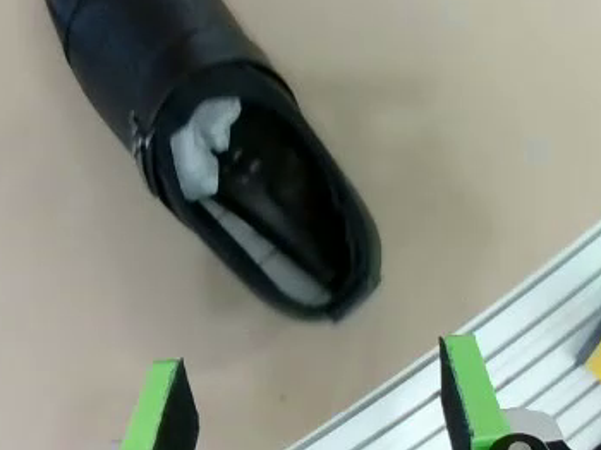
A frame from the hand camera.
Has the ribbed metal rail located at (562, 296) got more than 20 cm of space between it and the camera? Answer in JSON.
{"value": true}
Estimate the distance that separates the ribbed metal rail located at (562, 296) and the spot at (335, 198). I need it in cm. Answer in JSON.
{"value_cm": 32.3}
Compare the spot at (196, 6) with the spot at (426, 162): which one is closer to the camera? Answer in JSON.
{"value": "spot at (196, 6)"}
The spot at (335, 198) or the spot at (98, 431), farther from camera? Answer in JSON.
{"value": "spot at (98, 431)"}
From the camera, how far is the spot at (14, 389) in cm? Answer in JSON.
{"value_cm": 35.9}
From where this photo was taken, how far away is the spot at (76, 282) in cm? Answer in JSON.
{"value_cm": 35.3}
